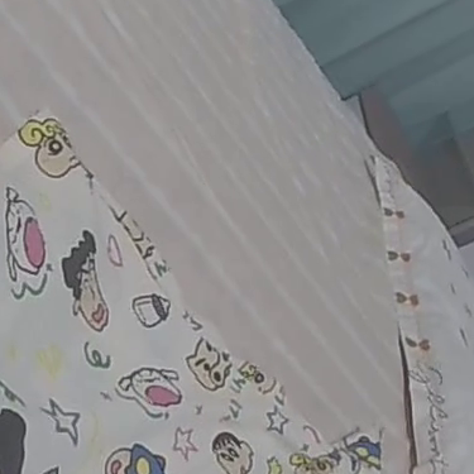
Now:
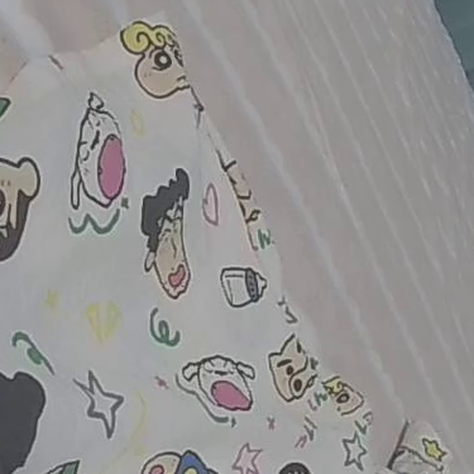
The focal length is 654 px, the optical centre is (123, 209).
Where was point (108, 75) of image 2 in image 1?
[15, 168]
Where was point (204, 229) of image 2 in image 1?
[112, 272]
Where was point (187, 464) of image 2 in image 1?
[137, 455]
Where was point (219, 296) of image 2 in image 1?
[134, 321]
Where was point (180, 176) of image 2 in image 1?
[86, 236]
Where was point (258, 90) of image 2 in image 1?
[134, 144]
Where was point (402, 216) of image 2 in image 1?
[280, 216]
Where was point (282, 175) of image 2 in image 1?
[167, 210]
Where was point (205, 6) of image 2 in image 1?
[78, 86]
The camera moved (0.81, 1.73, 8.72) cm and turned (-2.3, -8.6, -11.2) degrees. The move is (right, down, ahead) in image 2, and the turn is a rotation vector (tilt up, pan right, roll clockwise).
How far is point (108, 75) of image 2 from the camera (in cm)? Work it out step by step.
Same point in image 1: (15, 168)
Lens distortion: small
Without the rotation = (15, 168) rotated by (2.3, 8.6, 11.2) degrees = (126, 132)
Disparity in y = 132 - 75 = 57 px
Pixels from centre = 132 - 209 = -77 px
Depth = (focal length · move down - pixels from centre · move ahead) / disparity = (654 · 1.73 - (-77) · 8.72) / 57 = (1131.42 - (-671.44)) / 57 = 1802.86 / 57 = 31.6 cm
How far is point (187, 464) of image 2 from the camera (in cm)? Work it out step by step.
Same point in image 1: (137, 455)
Lens distortion: too large to triangulate
Estimated depth ≈ 29.2 cm
